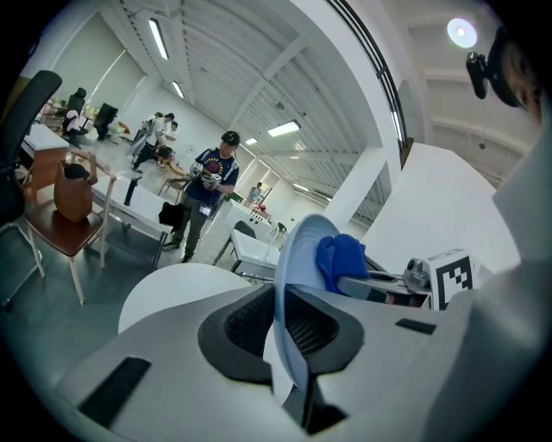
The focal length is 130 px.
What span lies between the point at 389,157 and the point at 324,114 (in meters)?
1.180

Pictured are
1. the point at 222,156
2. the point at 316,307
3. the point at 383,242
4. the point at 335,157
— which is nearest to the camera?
the point at 316,307

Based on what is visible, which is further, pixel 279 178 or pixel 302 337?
pixel 279 178

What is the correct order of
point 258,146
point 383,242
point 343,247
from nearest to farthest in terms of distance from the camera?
point 343,247 → point 383,242 → point 258,146

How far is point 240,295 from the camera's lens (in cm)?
8.3

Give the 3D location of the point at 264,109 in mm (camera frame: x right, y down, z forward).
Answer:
(-266, -2548, 2451)

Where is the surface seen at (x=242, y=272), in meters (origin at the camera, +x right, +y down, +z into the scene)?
(-0.308, 0.486, 1.142)

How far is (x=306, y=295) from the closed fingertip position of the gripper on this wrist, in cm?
2.9

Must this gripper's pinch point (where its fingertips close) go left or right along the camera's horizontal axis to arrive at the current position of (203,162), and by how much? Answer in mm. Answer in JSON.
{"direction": "left", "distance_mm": 734}

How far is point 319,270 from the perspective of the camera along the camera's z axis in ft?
0.598

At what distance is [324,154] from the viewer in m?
2.649

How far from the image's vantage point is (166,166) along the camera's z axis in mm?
2981

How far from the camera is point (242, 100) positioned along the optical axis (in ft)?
8.015

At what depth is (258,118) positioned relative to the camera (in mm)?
3016

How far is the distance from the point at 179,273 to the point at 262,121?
3.942 m

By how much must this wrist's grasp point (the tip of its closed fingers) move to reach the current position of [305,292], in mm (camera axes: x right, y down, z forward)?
(15, 1, -20)

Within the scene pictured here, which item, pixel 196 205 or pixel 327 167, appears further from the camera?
pixel 327 167

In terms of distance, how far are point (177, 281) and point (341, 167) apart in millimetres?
3405

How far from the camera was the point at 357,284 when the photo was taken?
5.81 inches

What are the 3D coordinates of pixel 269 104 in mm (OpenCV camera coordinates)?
(-136, -2428, 2211)

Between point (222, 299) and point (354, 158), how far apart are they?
8.972 ft

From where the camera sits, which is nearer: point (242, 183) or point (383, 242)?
point (383, 242)

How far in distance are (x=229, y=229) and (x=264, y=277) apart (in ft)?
7.657

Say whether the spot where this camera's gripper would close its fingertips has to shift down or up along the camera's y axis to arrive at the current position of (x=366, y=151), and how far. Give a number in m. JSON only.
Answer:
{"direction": "up", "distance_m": 0.950}

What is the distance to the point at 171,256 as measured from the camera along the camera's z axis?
1371mm

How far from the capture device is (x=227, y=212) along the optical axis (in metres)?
3.329

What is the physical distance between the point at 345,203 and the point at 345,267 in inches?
54.28
